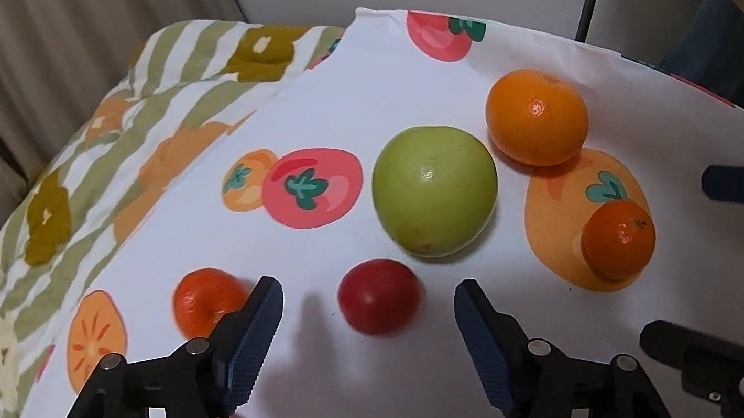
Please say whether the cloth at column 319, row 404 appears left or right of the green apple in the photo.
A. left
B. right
A
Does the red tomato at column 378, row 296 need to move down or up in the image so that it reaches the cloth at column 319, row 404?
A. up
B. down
B
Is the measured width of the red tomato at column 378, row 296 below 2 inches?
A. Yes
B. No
A
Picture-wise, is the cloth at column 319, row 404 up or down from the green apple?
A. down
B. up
A
